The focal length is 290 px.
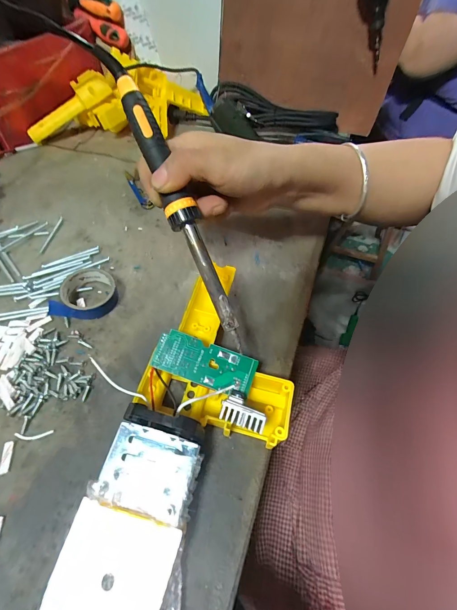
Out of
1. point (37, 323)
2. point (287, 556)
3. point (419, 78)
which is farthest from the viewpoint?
point (419, 78)

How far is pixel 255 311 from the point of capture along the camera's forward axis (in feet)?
1.015

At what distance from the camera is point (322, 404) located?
0.408 m

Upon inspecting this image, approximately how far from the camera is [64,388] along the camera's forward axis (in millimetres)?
250

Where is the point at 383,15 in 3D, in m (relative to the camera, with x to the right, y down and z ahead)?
(0.219, -0.409, 0.406)

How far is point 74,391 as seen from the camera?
0.815 ft

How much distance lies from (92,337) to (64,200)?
0.223m

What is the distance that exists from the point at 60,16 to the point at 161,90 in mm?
232

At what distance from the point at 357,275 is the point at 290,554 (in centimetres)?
126.8

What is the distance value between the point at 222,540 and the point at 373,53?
61.3 centimetres

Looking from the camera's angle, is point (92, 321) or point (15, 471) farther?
point (92, 321)

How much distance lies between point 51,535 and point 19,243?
298 mm

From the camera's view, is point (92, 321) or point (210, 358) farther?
point (92, 321)

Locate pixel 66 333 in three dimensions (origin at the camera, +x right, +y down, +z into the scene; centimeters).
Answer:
(-15.6, 2.7, 28.2)

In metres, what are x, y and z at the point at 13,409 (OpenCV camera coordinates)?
(-0.174, 0.083, 0.238)

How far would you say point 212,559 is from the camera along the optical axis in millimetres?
195

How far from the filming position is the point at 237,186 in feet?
0.699

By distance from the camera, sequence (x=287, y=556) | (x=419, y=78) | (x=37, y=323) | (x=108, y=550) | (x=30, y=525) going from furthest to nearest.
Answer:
(x=419, y=78) → (x=287, y=556) → (x=37, y=323) → (x=30, y=525) → (x=108, y=550)

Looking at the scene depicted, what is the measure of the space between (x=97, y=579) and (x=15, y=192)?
1.437 feet

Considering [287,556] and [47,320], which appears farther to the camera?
[287,556]

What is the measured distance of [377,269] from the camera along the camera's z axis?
135.1 centimetres

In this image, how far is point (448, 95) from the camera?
745 millimetres

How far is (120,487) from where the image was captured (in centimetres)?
18.7
